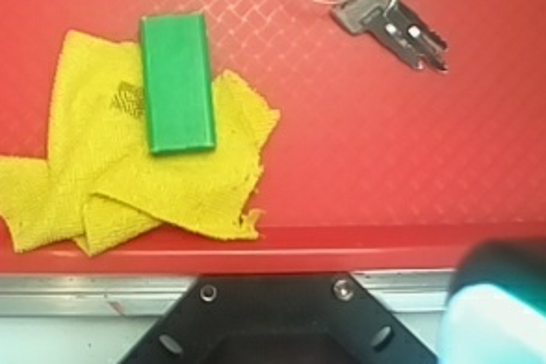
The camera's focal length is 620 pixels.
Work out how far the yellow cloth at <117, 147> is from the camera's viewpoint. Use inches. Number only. 10.5
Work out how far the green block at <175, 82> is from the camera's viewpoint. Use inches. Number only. 10.3
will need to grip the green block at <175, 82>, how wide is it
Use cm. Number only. 2.8
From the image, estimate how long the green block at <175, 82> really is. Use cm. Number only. 5.9
